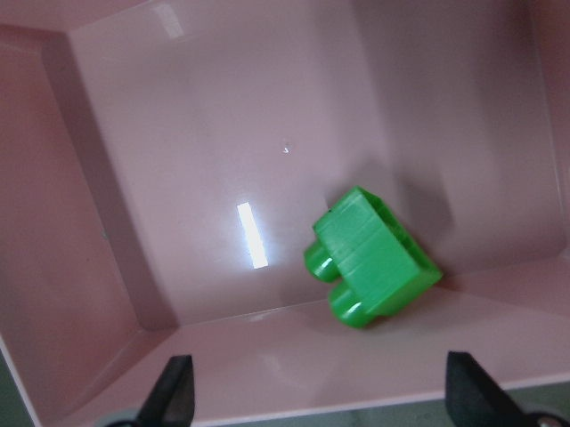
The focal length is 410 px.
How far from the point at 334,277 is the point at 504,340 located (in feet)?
0.328

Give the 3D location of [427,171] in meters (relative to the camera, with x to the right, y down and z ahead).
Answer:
(0.087, -0.026, 0.259)

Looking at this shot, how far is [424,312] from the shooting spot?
0.819 feet

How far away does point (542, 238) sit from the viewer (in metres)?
0.256

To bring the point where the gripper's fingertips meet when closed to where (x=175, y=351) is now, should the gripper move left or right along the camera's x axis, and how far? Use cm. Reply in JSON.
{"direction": "left", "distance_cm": 9.1}

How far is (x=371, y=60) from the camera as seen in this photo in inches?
9.82

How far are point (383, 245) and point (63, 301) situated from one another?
201 millimetres

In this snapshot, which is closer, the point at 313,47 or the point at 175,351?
the point at 313,47

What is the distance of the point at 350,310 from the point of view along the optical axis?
23.8 cm

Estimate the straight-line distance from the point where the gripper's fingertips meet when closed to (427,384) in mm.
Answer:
64

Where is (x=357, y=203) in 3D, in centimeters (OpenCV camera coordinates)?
(3.9, -0.6, 22.8)

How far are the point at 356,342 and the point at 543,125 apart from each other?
0.168 metres

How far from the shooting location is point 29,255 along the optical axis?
247 millimetres

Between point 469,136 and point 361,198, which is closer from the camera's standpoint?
point 361,198

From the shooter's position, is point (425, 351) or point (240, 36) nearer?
point (425, 351)

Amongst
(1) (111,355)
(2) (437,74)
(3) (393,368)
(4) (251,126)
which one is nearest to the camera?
(3) (393,368)

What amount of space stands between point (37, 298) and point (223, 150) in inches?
5.69

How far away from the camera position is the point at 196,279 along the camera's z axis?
306mm

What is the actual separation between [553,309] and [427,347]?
6.8 cm

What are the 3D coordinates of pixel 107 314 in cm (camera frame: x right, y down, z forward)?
(-12.8, 7.2, 29.6)

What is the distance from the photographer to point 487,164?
25.2 cm

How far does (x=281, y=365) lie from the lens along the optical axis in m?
0.242

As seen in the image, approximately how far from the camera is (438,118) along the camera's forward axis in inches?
9.86

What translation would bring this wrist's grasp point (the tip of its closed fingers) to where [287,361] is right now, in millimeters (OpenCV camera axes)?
(-12, 30, 83)

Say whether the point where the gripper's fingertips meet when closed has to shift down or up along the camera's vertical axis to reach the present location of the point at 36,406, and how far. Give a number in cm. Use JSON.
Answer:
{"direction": "down", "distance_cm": 5.1}

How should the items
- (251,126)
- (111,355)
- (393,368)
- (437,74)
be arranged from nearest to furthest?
(393,368), (437,74), (251,126), (111,355)

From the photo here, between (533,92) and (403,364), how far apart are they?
171 millimetres
